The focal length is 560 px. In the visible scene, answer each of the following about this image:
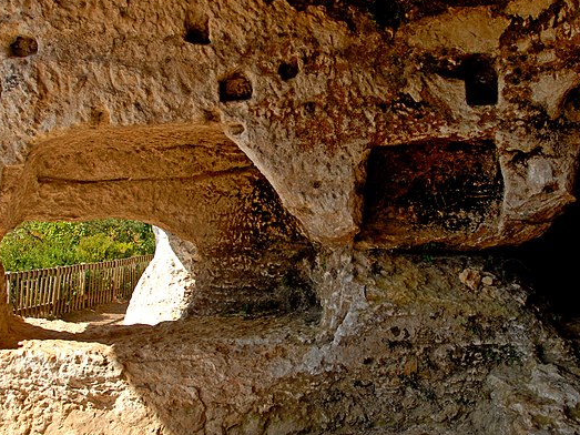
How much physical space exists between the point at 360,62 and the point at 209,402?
8.57 ft

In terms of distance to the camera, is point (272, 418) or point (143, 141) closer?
point (272, 418)

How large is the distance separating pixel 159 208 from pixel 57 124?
1.79 metres

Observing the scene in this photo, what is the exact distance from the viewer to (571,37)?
3422mm

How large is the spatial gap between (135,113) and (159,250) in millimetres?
3811

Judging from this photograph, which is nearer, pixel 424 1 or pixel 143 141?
pixel 424 1

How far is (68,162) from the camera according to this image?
5027 mm

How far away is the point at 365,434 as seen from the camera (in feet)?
12.5

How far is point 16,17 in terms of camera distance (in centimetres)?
379

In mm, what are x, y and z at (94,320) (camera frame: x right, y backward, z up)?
(-3757, -10748, -1973)

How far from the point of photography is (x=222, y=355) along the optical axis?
13.1 feet

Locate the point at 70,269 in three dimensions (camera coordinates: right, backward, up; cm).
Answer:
(-425, -1080, -100)

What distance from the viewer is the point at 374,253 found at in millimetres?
4124

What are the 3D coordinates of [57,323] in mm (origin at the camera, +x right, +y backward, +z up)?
(-2135, -5119, -970)

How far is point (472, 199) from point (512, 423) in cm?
158

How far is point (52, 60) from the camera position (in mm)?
3782

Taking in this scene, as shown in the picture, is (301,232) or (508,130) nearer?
(508,130)

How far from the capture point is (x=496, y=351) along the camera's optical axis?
377cm

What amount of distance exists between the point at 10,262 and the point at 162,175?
8.06m

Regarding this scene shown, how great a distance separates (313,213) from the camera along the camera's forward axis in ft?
12.8

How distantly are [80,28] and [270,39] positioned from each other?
1296mm
